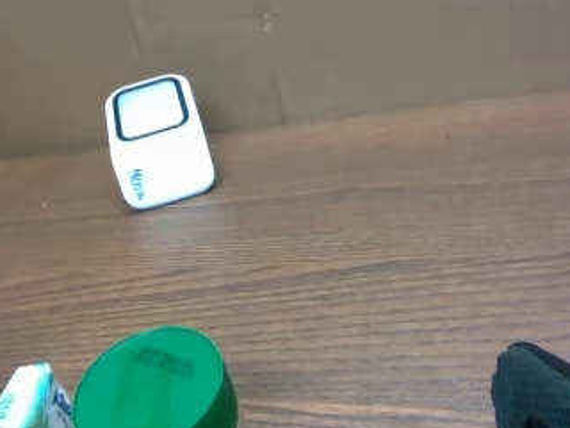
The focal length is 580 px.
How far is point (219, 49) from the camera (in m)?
0.635
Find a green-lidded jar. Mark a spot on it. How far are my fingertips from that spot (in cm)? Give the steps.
Where the fingertips would meet: at (218, 370), depth ≈ 9.5 cm
Green-lidded jar: at (159, 425), depth ≈ 21.8 cm
Forward = object depth − fingertip depth = 21.8 − 9.5 = 12.3 cm
Right of the fingertips ≈ -2.3 cm
Down from the fingertips ≈ 6.6 cm
Total distance = √(forward² + right² + down²) = √(12.3² + (-2.3)² + 6.6²) = 14.1 cm
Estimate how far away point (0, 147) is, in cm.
81.0
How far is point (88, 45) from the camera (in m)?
0.682
